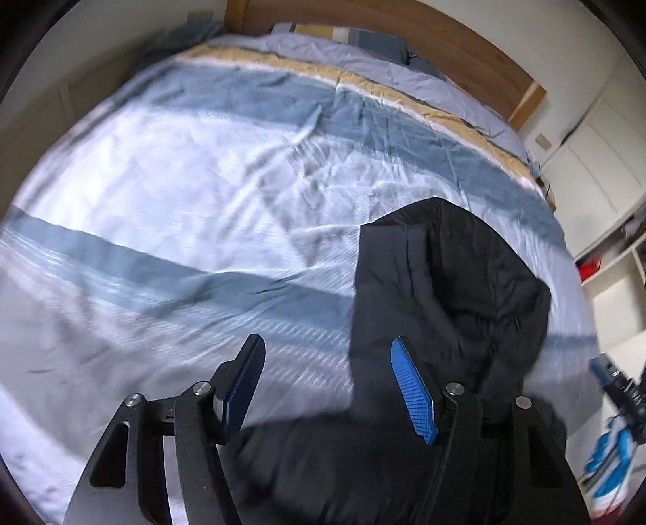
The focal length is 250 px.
The large black padded jacket seen at 456,282 has a depth from the camera of 251 millimetres.
Checking the spot at 154,296 against the bed seen at 201,194, the one with less depth is the spot at 154,296.
distance from the bed seen at 201,194 to the large black padded jacket seen at 456,282 is roughly 332 millimetres
Comparing how far the spot at 131,357 and the spot at 197,278 are from the camera, the nearer is the spot at 131,357.
The camera sees the spot at 465,320 at a depth of 239 millimetres.
